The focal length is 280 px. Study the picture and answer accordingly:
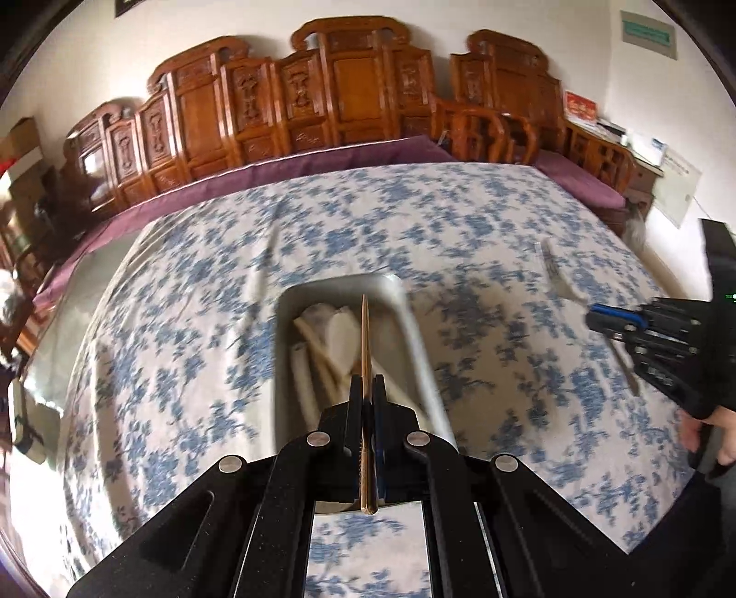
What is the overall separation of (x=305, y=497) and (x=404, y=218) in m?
0.444

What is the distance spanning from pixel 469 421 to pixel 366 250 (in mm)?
263

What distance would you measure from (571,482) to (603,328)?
14.5 cm

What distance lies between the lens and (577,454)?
0.630 feet

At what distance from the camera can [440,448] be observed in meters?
0.074

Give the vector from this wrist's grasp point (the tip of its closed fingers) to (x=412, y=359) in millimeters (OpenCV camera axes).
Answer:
(45, 10, 144)

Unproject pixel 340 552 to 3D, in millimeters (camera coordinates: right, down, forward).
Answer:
(-22, 189, 163)

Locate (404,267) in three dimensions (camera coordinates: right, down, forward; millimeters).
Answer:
(48, -59, 367)

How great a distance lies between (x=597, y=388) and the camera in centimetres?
23.2

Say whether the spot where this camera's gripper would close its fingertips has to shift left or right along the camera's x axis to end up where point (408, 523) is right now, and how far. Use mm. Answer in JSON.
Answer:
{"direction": "right", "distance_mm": 33}

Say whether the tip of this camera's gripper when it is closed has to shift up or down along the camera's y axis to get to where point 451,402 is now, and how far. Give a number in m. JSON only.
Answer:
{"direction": "down", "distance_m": 0.048}

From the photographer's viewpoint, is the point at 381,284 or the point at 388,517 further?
the point at 381,284

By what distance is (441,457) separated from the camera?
70mm

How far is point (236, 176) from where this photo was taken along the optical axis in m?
0.946

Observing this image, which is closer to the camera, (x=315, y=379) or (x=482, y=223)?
(x=315, y=379)

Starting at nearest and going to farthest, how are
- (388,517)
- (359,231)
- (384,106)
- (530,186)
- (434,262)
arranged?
(388,517) → (434,262) → (359,231) → (530,186) → (384,106)

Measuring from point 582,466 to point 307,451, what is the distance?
0.895 ft

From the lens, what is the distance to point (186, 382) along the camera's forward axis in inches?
10.50

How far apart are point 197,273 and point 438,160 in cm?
89.2

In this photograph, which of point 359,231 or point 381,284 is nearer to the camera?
point 381,284

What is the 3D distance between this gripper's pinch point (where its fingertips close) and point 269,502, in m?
0.081

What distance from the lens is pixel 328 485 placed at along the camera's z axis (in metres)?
0.066

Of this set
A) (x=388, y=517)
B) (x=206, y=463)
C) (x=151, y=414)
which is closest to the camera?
(x=388, y=517)

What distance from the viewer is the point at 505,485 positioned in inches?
2.26

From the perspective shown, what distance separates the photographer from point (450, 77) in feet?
3.094

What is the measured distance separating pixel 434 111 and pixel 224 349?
1.264m

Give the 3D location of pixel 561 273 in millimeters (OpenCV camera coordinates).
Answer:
(292, -59, 350)
